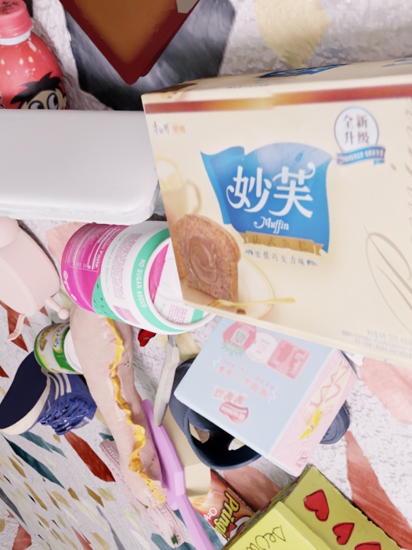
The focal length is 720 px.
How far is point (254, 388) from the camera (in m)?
0.520
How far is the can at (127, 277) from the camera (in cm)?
60.9
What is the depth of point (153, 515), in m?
1.012
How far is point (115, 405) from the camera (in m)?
0.753
